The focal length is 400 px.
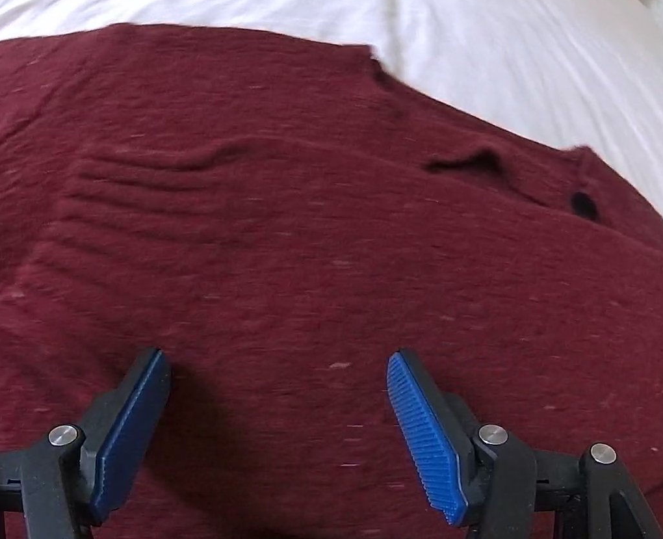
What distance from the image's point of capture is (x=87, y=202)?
5.08 inches

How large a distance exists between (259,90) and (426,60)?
15.2 centimetres

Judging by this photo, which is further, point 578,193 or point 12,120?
point 578,193

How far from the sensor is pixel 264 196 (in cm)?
14.1

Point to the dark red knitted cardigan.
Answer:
(290, 273)

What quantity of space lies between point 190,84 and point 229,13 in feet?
0.361

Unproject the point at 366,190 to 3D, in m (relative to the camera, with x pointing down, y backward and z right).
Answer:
(-0.031, -0.154, 0.014)

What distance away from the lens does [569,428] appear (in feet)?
0.412

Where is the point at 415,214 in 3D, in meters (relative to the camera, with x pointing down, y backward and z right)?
(-0.021, -0.154, 0.033)

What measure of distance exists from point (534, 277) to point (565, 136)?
175 mm

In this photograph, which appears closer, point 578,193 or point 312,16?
point 578,193

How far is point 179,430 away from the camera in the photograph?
104 mm

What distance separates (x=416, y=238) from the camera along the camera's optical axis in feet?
0.492

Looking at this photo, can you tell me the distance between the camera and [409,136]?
0.591 ft

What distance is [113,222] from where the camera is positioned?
0.128 metres

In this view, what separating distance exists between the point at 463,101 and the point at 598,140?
0.151 m

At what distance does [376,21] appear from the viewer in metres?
0.273

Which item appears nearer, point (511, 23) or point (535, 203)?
point (535, 203)
